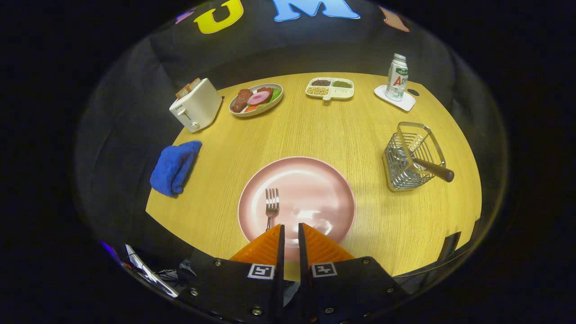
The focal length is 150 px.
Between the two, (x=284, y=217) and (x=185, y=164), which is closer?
(x=284, y=217)

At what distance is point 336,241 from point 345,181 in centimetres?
11.4

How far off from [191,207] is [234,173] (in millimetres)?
161

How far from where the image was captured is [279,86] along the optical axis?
45.4cm

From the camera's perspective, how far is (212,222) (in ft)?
0.846

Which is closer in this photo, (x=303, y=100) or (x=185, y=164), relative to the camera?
(x=185, y=164)

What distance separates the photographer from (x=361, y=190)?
0.782ft

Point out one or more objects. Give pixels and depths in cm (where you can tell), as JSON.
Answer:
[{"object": "brown handle", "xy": [434, 169]}, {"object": "fork", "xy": [271, 206], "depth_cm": 24.8}, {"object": "folded blue cloth", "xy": [175, 167], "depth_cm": 28.8}, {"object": "can", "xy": [397, 77]}, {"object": "white coaster", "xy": [405, 103], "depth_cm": 32.2}, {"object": "white toaster", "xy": [196, 110], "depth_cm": 36.3}]

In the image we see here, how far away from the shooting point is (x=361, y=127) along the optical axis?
1.042 feet

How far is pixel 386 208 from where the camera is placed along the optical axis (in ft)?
0.684

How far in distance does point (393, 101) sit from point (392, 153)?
279 mm

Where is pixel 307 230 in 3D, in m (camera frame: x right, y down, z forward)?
(0.014, 0.073, 0.126)

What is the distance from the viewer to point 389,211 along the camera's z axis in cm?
20.3

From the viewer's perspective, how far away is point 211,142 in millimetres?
391

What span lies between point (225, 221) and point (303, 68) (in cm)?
71.3

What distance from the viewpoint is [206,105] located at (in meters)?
0.398

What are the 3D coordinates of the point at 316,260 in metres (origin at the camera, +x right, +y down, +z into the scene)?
(0.017, 0.076, 0.077)

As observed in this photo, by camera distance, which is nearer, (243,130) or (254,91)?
(243,130)
